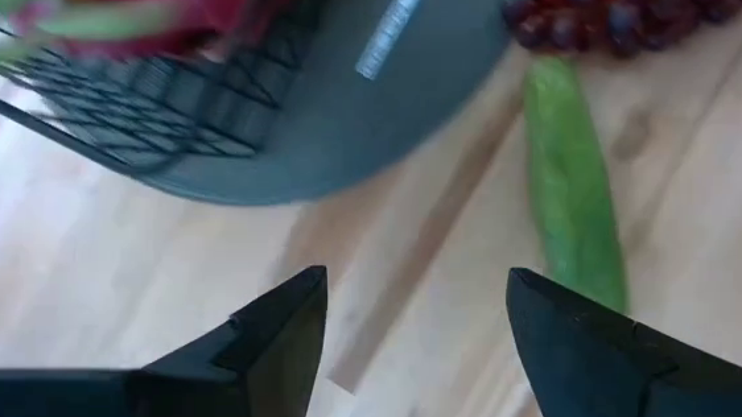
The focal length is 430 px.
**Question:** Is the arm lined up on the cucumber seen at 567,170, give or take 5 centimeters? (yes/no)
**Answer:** no

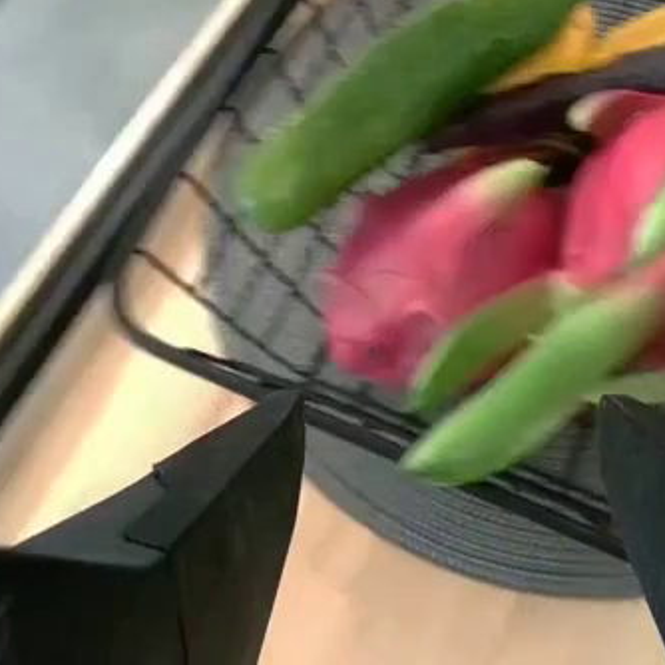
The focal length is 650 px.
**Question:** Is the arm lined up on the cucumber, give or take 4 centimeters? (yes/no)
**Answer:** no

